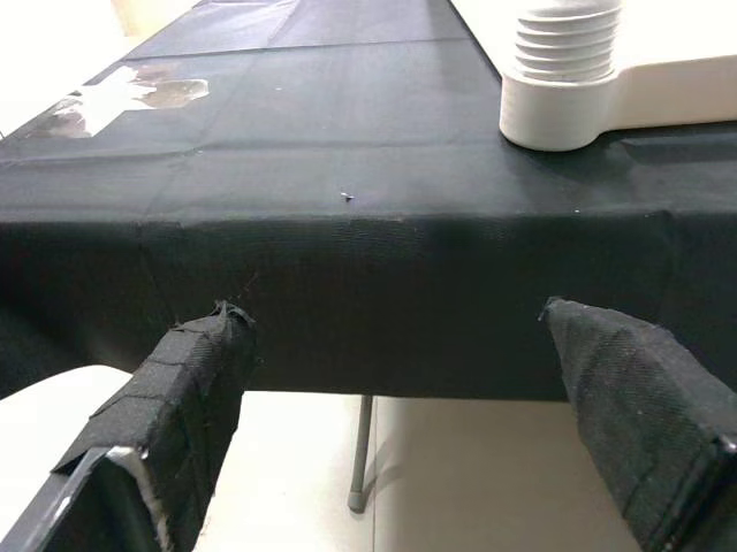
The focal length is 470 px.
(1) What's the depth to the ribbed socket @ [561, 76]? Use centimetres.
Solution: Looks like 22.3 cm.
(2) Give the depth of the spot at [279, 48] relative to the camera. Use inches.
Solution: 17.6 in or so.
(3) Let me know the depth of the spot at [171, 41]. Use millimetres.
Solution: The depth is 501 mm.
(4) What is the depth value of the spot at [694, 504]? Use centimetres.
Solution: Roughly 6.2 cm from the viewpoint.
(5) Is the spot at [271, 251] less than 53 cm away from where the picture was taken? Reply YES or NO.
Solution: YES
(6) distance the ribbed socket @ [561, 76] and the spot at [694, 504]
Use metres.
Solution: It comes to 0.211 m.
